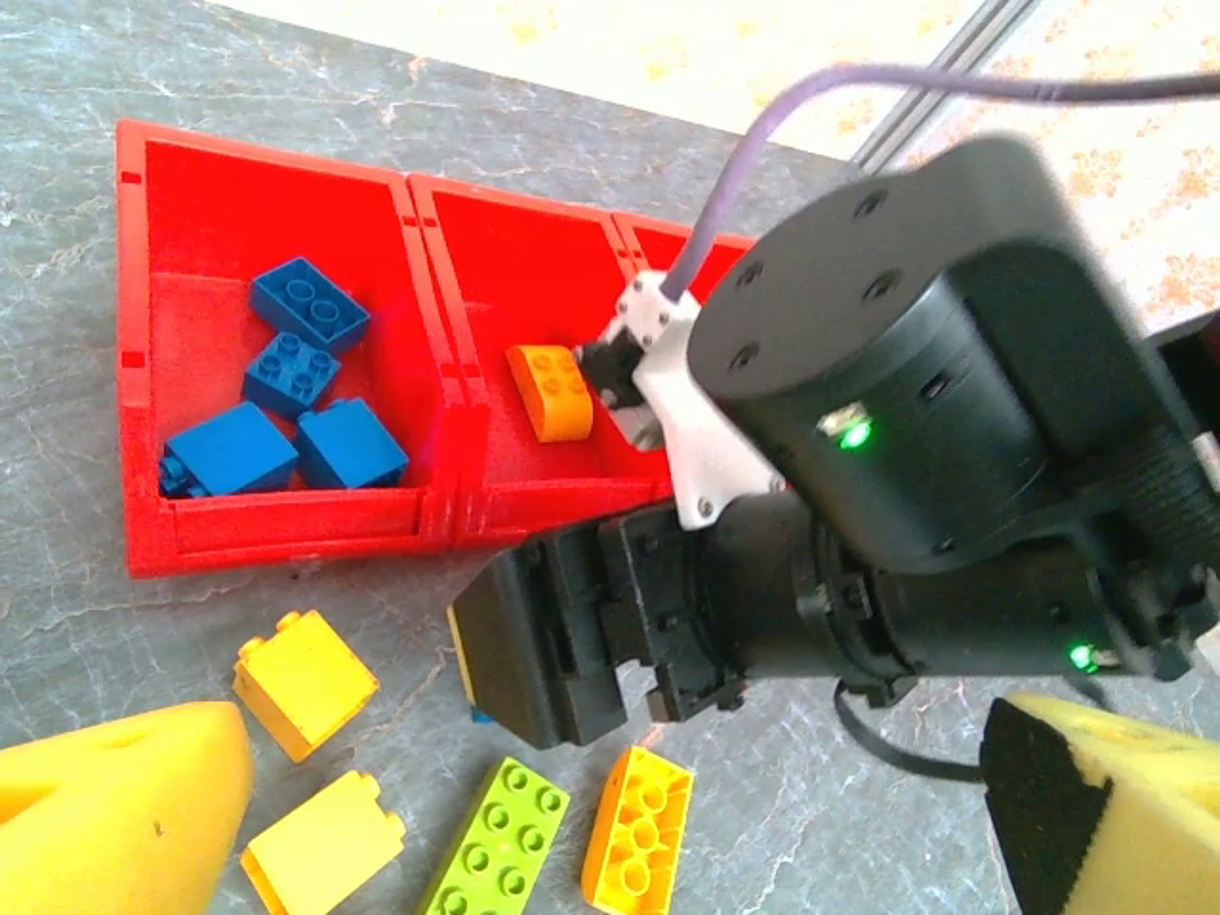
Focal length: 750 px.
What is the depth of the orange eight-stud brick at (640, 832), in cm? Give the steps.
Real span ≈ 3.7 cm
Opposite edges: (596, 824), (682, 841)
Span in the image = √((682 − 596)² + (841 − 824)²) = 88 px
Depth = focal length × real span / span in the image = 750 × 3.7 / 88 = 31.5 cm
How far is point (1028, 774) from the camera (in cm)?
8.2
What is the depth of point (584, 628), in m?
0.214
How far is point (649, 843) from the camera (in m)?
0.305
